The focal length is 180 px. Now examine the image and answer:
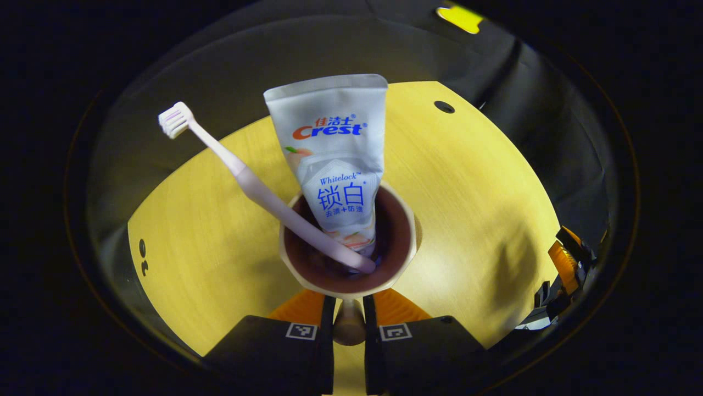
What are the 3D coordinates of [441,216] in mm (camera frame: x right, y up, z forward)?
(129, -23, 224)

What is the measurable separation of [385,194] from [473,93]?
0.68 meters

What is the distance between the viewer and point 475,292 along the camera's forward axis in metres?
0.18

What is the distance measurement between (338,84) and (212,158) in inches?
12.68

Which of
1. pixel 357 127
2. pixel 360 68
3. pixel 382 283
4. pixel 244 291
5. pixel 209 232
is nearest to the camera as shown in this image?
pixel 357 127

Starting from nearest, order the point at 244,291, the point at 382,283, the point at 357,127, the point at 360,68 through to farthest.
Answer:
the point at 357,127, the point at 382,283, the point at 244,291, the point at 360,68

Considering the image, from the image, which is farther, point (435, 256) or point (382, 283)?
point (435, 256)

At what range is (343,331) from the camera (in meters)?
0.07

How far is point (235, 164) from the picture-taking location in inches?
2.69

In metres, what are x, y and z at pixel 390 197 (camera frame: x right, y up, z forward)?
(0.023, 0.003, 0.098)

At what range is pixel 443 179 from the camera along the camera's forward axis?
0.806 feet

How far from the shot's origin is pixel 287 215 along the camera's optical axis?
82 mm

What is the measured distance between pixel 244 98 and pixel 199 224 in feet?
0.78

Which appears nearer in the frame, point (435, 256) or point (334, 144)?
point (334, 144)

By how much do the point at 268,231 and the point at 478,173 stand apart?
0.36 meters

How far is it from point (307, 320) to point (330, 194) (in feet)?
0.26

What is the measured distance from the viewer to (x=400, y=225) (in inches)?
3.92

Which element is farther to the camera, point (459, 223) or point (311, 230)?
point (459, 223)

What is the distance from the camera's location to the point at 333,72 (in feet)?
0.74

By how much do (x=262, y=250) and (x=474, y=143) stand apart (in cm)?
43.6

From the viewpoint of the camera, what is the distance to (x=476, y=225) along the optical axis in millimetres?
220

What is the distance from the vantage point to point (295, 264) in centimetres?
8.6

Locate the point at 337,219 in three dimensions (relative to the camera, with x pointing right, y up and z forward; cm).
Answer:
(-0.7, -1.1, 9.5)
